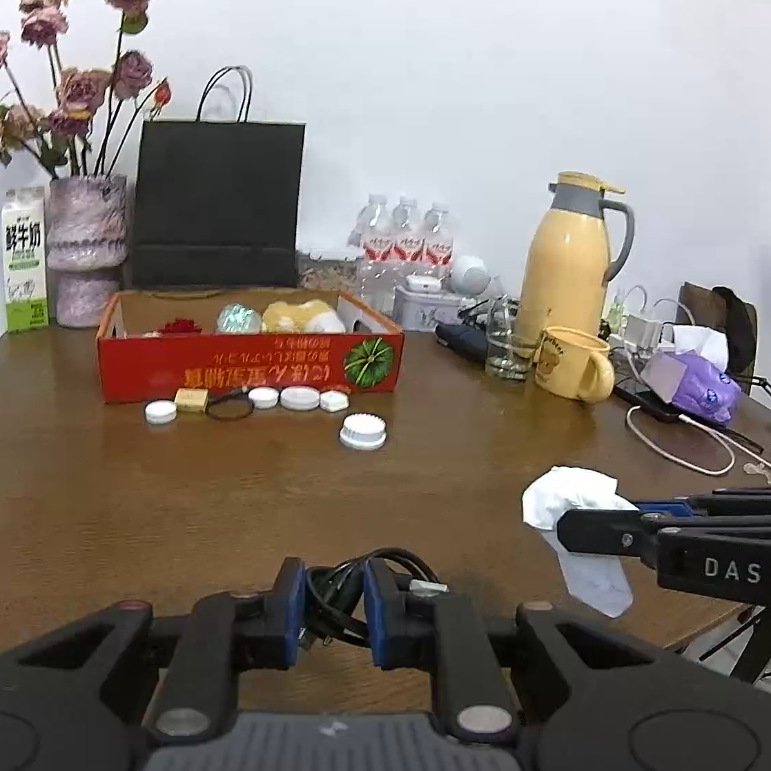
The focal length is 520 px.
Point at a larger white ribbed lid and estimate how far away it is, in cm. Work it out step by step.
Position in the image: (364, 431)
Opposite edges: (338, 432), (386, 432)
Span in pixels = 386 - 338 = 48 px
Real span: about 4.4 cm
Depth = focal length * real span / span in pixels = 520 * 4.4 / 48 = 47.7 cm
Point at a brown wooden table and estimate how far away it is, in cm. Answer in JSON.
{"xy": [63, 500], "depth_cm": 34.8}
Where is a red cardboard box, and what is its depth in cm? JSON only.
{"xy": [250, 368], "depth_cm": 52.6}
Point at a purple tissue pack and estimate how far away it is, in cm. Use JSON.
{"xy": [698, 386], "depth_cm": 59.5}
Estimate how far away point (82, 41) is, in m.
0.588
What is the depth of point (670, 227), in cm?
102.9
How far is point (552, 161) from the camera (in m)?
0.890
